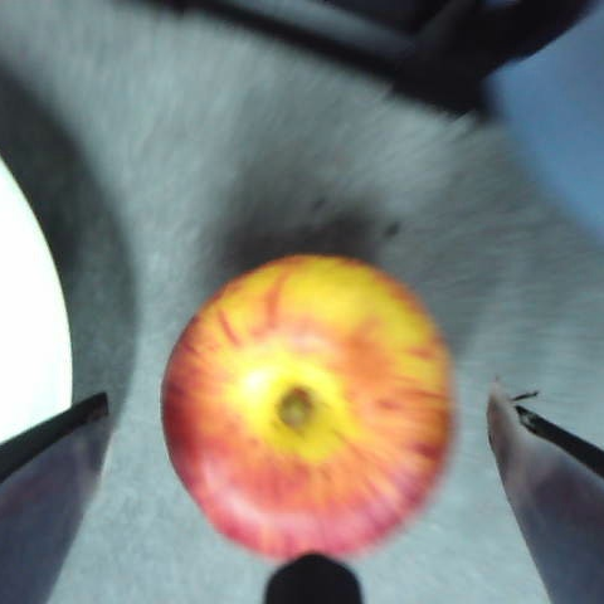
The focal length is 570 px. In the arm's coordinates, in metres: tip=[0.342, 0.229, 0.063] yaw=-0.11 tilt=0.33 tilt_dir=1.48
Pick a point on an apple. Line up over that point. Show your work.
Apple: at (310, 399)
Spot straight below the gripper: (303, 409)
Offset right in the picture ≈ 0.002 m
Offset up in the picture ≈ 0.004 m
Picture right, in the arm's axes = (cos(yaw), sin(yaw)) = (cos(-0.11), sin(-0.11)) = (0.994, -0.110)
Picture up, in the arm's axes = (-sin(yaw), cos(yaw)) = (0.110, 0.994)
Move = offset right · picture right + offset up · picture up = 0.002 · (0.994, -0.110) + 0.004 · (0.110, 0.994) = (0.002, 0.004) m
Goal = tip + move = (0.342, 0.229) + (0.002, 0.004) = (0.344, 0.233) m
Distance to move = √(0.002² + 0.004²) = 0.004 m
Lined up to begin with (within 0.02 m)? 0.004 < 0.02, so yes
